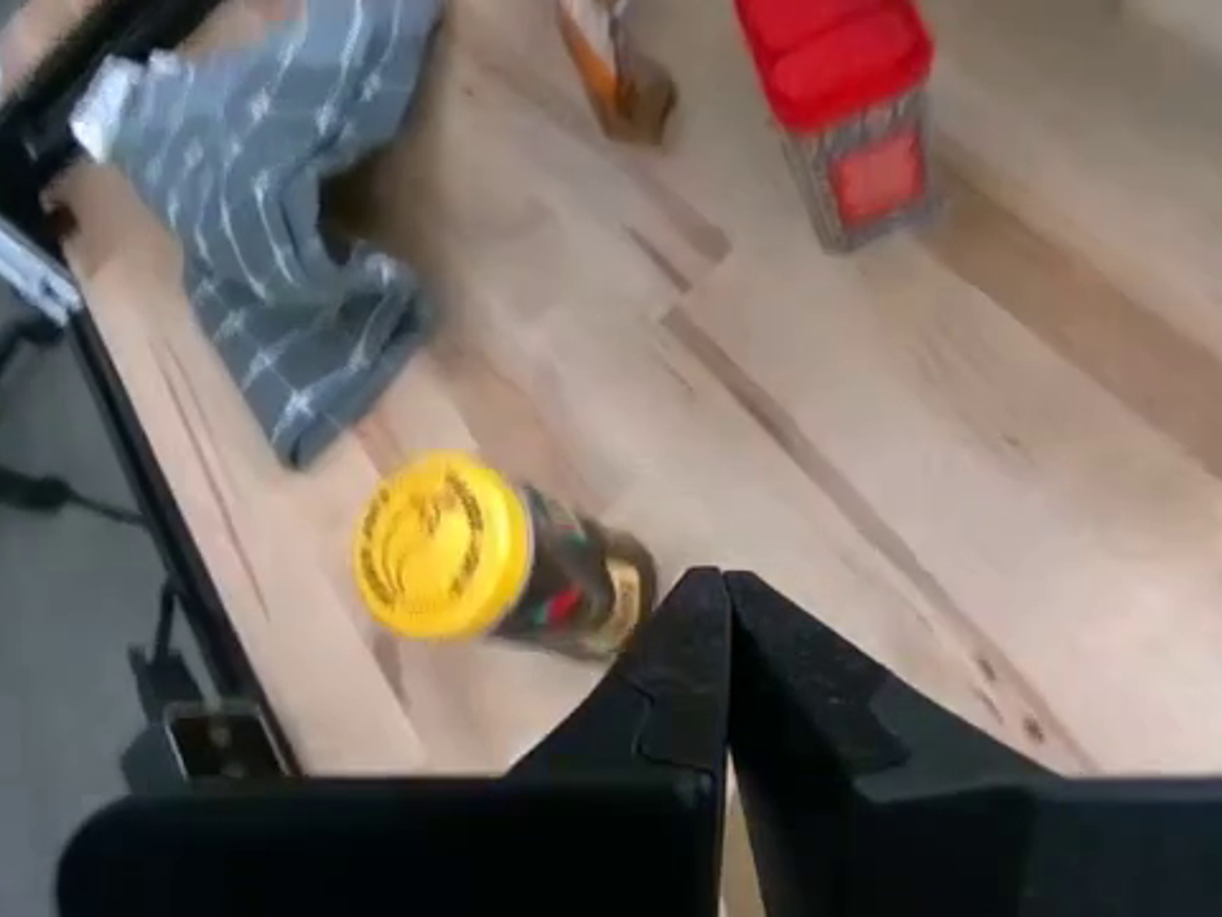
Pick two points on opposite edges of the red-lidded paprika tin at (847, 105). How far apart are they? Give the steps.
Physical span ~ 4.2 cm
Edges: (783, 128), (925, 79)
Span in the image = sqrt((925 - 783)**2 + (128 - 79)**2) = 150 px
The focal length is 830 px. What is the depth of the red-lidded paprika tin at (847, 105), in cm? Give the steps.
Depth = focal length * physical span / span in the image = 830 * 4.2 / 150 = 23.2 cm
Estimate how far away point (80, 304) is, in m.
0.48
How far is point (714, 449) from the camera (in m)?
0.31
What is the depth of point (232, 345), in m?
0.38
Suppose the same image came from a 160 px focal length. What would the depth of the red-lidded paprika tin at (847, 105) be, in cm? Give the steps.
Depth = focal length * physical span / span in the image = 160 * 4.2 / 150 = 4.5 cm
